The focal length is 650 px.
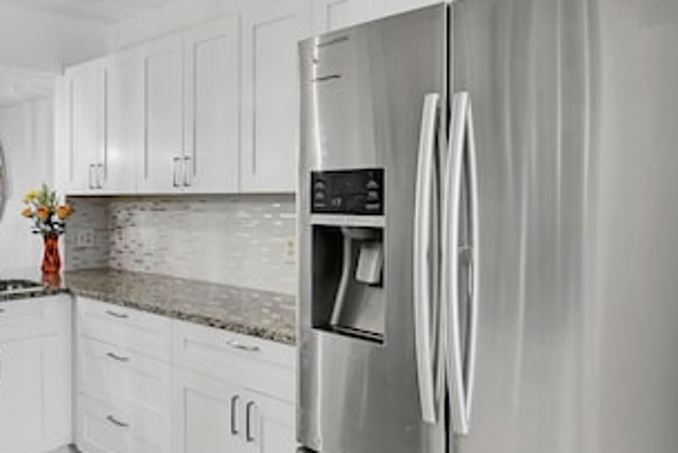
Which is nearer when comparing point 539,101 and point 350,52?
point 539,101

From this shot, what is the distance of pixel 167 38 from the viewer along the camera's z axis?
9.72ft

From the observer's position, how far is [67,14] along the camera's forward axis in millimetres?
3409

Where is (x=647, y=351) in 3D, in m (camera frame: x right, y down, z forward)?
(0.54, 0.23, 1.33)

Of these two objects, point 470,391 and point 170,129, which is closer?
point 470,391

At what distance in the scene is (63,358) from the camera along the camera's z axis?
3.10 meters

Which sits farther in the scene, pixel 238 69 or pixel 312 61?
pixel 238 69

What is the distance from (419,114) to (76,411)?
247 cm

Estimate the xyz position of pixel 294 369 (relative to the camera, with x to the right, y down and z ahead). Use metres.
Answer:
(-0.16, 0.48, 2.20)

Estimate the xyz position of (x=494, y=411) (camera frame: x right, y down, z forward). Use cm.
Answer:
(31, 39, 146)

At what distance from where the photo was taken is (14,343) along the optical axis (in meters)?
2.89

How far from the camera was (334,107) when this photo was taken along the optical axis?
1.72 meters

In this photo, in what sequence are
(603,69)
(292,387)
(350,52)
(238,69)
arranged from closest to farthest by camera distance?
(603,69) < (350,52) < (292,387) < (238,69)

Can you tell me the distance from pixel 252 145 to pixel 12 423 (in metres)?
1.76

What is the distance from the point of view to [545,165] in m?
1.41

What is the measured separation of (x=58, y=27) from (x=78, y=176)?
86 cm

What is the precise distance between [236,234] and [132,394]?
93 centimetres

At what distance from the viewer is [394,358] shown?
1601 mm

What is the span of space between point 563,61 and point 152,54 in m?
2.19

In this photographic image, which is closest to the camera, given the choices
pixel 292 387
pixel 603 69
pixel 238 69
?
pixel 603 69

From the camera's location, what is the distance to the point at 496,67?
4.77ft

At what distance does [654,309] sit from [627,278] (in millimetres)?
67

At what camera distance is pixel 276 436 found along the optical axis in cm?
224
